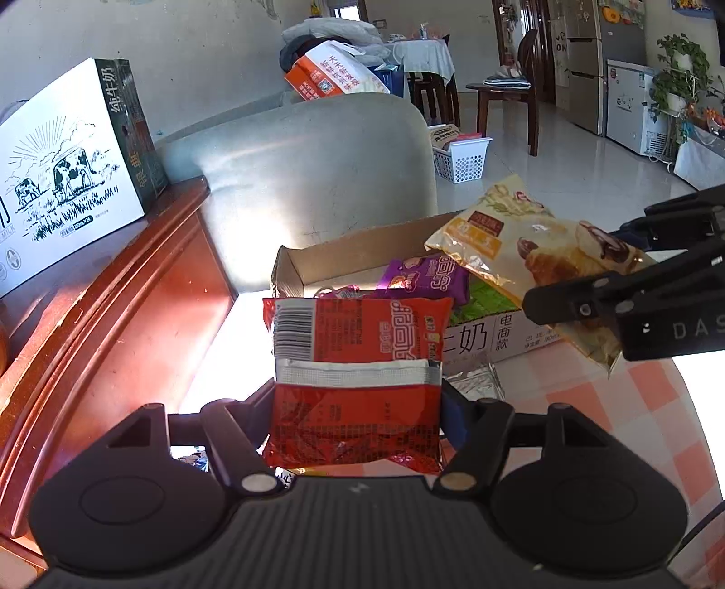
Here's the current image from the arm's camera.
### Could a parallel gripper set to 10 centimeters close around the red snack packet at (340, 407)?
yes

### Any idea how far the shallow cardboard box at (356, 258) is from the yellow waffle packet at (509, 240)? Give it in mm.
288 millimeters

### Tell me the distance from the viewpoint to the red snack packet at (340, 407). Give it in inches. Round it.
5 inches

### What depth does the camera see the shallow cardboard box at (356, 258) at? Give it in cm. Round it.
43 centimeters

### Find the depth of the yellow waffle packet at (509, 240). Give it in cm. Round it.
15 centimeters

